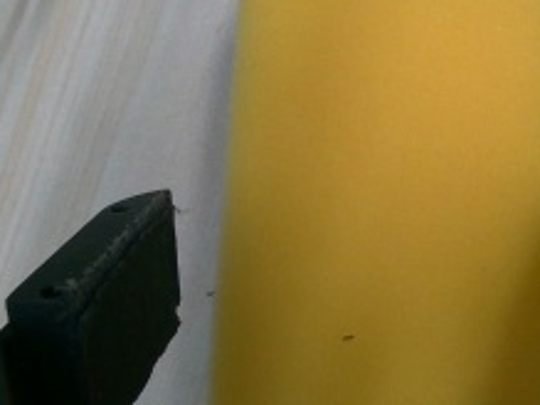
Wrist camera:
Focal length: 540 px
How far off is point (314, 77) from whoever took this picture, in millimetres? 108 millimetres
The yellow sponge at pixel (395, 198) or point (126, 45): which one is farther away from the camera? point (126, 45)
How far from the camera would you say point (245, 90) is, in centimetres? 11.0 centimetres
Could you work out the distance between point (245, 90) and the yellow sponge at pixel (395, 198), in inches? 1.5 inches
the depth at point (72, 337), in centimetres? 6.8 centimetres
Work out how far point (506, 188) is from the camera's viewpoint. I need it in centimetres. 9.9 centimetres
